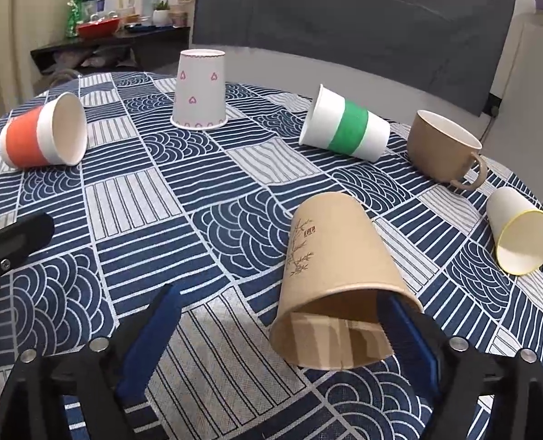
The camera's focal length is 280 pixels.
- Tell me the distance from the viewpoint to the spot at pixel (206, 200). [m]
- approximately 0.220 meters
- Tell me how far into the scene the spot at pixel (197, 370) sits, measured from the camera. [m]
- approximately 0.123 meters
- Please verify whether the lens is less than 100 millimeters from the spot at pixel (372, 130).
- no
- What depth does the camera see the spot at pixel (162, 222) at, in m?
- approximately 0.196 meters
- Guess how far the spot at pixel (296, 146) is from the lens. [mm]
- approximately 313 millimeters
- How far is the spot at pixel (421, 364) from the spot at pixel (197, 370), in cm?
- approximately 10.4 centimeters
